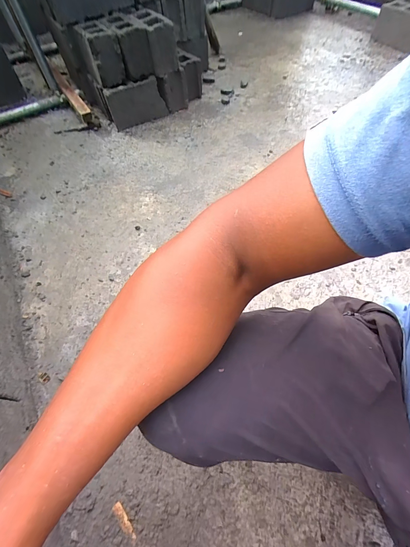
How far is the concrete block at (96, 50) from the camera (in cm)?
118.7
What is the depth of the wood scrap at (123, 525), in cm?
57.2
